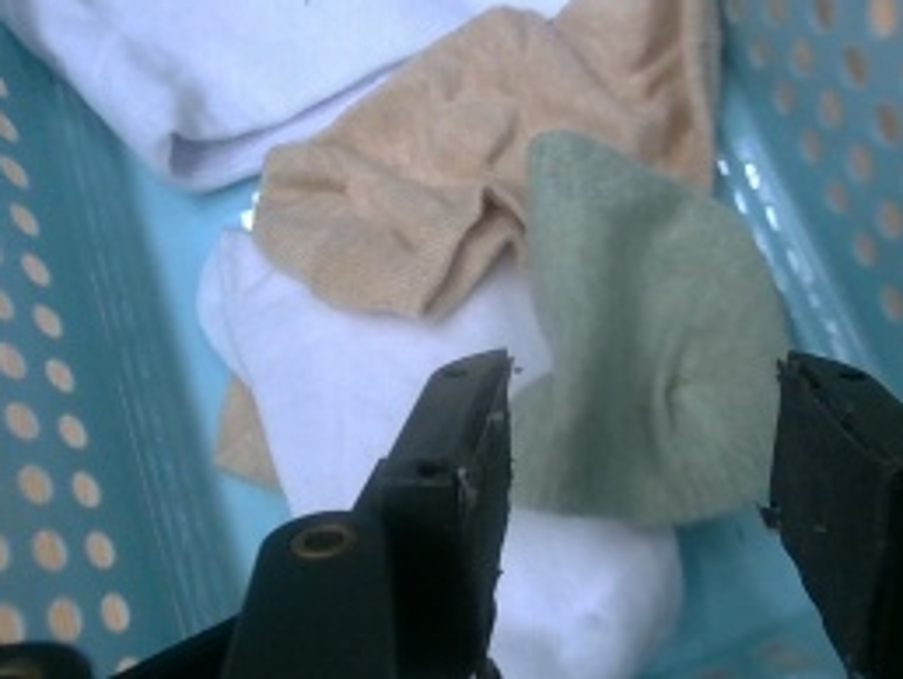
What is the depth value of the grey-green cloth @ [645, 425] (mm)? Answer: 162 millimeters, roughly.
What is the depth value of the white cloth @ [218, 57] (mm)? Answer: 215 millimeters, roughly.
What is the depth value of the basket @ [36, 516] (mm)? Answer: 161 millimeters, roughly.
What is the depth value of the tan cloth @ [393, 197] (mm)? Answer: 193 millimeters, roughly.
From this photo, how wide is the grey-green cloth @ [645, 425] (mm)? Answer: Roughly 54 millimeters.
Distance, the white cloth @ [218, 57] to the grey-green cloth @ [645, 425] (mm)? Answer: Straight line: 163 millimeters.
